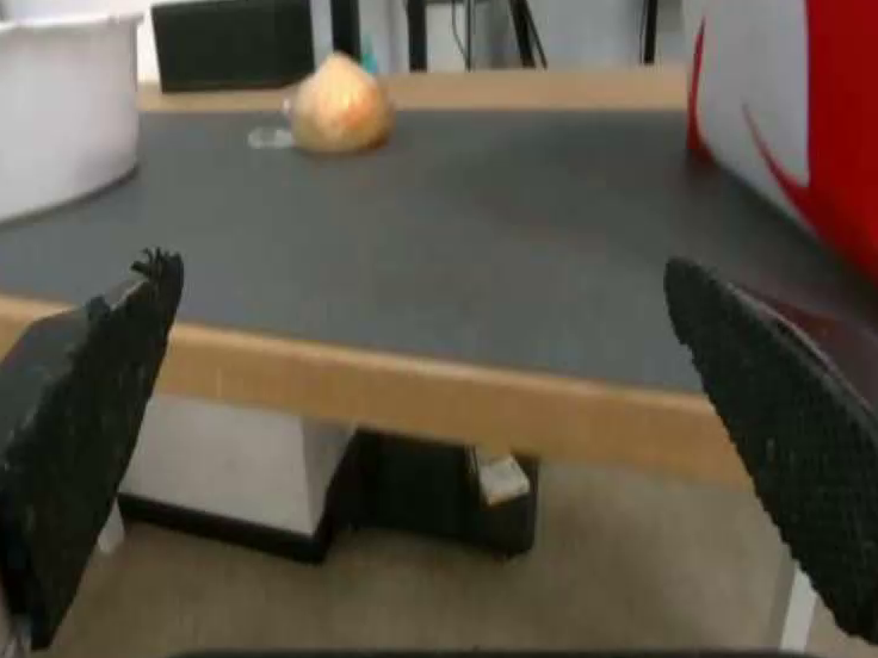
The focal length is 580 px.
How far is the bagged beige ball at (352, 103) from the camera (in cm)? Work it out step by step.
Real size ≈ 8.3 cm
Edges: (291, 103), (390, 103)
Size in pixels = 390 − 291 = 99 px
Distance = focal length × real size ÷ size in pixels = 580 × 8.3 ÷ 99 = 48.6 cm
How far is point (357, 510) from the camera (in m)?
1.258
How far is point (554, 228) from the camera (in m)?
0.336
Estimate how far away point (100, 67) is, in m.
0.411
